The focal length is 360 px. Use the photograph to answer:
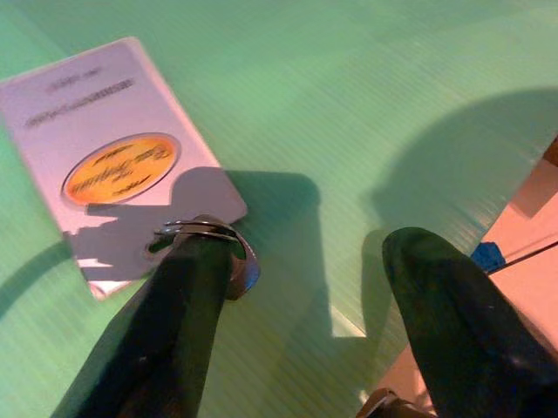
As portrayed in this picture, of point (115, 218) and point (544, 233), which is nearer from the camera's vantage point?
point (115, 218)

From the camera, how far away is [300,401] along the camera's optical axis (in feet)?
0.323

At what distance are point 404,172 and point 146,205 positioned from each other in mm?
95

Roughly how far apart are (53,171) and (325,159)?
0.095 m

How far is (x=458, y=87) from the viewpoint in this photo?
0.157 metres

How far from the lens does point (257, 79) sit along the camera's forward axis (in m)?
0.149

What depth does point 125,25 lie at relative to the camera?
154 mm

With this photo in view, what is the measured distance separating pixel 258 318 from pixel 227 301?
0.011 metres

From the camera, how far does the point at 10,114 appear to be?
12.6cm

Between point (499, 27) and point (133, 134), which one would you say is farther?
point (499, 27)

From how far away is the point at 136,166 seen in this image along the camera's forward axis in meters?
0.122

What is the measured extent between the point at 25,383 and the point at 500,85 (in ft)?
0.682

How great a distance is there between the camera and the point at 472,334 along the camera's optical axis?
64mm

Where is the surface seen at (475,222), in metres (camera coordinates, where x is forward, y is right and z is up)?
(0.132, 0.072, -0.005)

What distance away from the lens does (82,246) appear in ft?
0.357

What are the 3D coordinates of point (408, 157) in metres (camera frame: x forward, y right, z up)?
(0.140, 0.050, 0.020)

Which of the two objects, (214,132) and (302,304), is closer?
(302,304)

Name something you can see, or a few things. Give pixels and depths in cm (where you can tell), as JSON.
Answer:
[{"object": "shiny metal split ring", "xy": [248, 263]}, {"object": "smooth white plastic key tag", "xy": [104, 131], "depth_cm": 12.7}]
